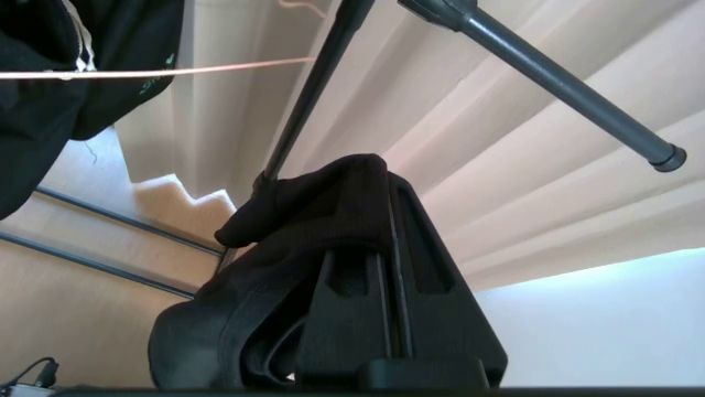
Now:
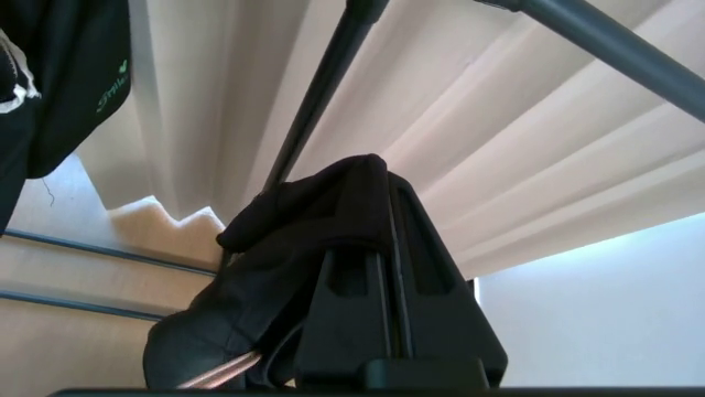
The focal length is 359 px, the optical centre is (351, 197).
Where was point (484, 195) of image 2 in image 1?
[478, 209]
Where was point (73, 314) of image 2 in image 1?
[89, 272]
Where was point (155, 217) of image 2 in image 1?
[174, 195]
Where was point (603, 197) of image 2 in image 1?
[591, 224]
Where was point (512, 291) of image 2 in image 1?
[500, 308]
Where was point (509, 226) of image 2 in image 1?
[502, 244]
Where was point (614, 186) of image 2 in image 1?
[601, 214]
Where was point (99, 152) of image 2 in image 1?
[134, 128]
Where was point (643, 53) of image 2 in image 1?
[559, 78]
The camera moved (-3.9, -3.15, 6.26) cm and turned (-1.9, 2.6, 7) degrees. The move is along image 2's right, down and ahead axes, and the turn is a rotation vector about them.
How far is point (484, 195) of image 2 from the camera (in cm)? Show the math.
In image 1: (478, 209)
Lens distortion: small
Without the rotation = (478, 209) rotated by (1.9, -2.6, -7) degrees = (460, 183)
Parallax in x = 460 - 484 = -24 px
Pixels from centre = 460 - 351 = 109 px
Depth = (focal length * move right - pixels from centre * move ahead) / parallax = (359 * (-3.9) - 109 * 6.26) / (-24) = (-1400.1 - 682.34) / (-24) = -2082.44 / (-24) = 86.8 cm
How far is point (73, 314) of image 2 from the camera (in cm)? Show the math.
In image 1: (89, 272)
Lens distortion: small
Without the rotation = (89, 272) rotated by (1.9, -2.6, -7) degrees = (76, 295)
Parallax in y = 295 - 314 = -19 px
Pixels from centre = 295 - 197 = 98 px
Depth = (focal length * move down - pixels from centre * move ahead) / parallax = (359 * (-3.15) - 98 * 6.26) / (-19) = (-1130.85 - 613.48) / (-19) = -1744.33 / (-19) = 91.8 cm
